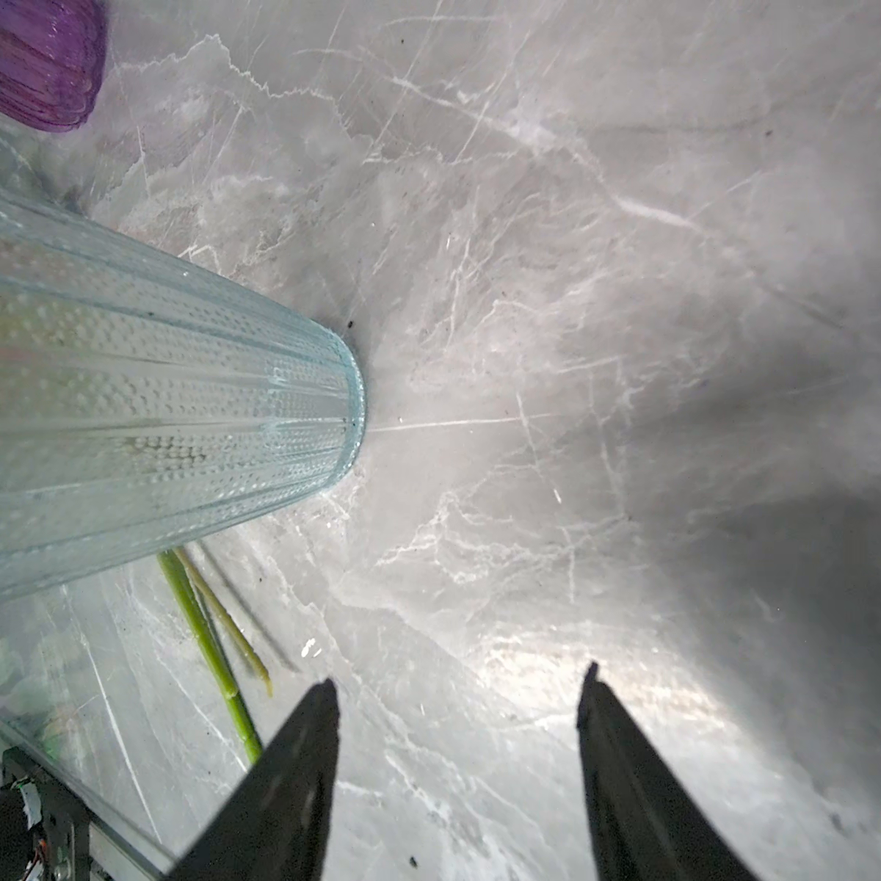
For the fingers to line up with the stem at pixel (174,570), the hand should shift six inches left.
